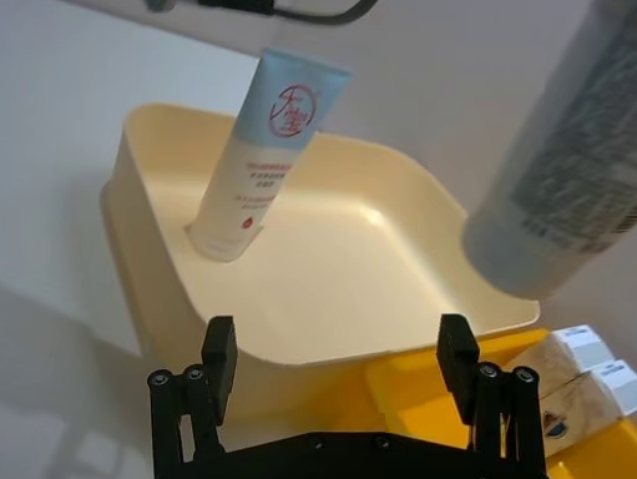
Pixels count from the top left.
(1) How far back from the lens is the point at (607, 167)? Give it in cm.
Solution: 15.2
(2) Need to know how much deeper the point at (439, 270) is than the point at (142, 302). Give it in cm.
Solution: 22.6
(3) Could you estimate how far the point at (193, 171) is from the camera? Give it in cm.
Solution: 43.7
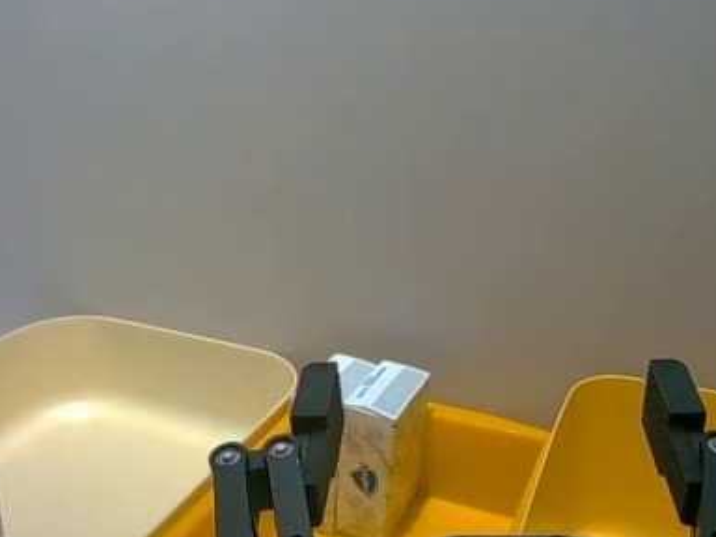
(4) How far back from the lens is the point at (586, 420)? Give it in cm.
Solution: 45.2
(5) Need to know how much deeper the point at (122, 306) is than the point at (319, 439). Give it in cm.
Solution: 46.7
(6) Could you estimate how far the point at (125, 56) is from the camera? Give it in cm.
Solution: 53.4
